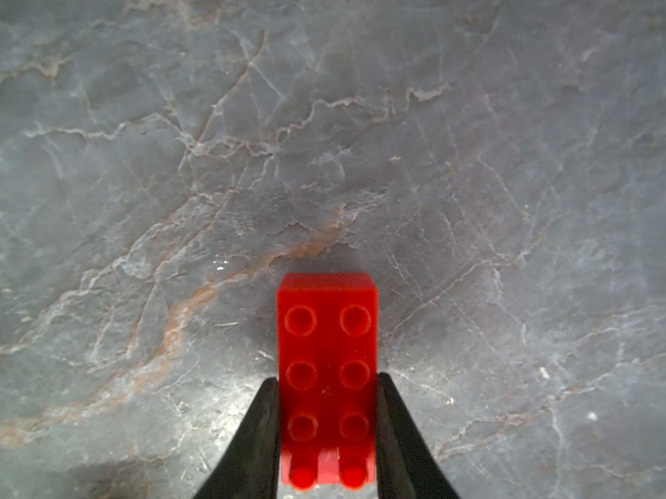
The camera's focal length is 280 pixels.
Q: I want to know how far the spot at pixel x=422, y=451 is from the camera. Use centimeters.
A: 6.6 centimeters
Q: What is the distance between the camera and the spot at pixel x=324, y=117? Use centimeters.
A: 10.1 centimeters
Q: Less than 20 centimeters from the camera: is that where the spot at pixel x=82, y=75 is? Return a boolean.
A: True
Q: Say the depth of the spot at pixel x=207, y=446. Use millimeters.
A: 114 millimeters
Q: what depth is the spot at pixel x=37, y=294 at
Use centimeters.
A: 10.1 centimeters
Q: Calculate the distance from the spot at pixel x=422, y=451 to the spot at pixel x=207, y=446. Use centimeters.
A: 9.1 centimeters
